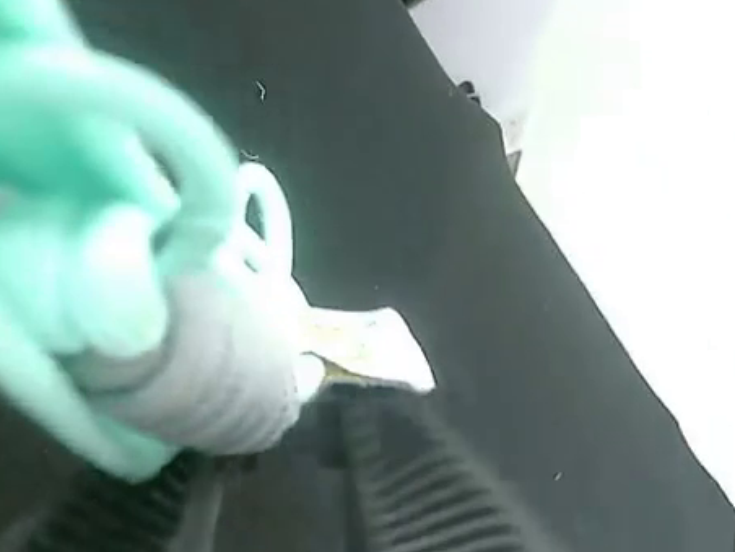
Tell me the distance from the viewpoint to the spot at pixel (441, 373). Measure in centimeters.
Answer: Its depth is about 34.9 cm.
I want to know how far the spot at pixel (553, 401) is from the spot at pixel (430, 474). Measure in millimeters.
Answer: roughly 331 mm
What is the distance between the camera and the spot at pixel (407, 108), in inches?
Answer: That's 16.1 in.
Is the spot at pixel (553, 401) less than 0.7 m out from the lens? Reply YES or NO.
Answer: YES
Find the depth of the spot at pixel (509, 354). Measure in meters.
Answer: Its depth is about 0.403 m.
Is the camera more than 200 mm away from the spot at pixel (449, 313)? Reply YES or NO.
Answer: YES
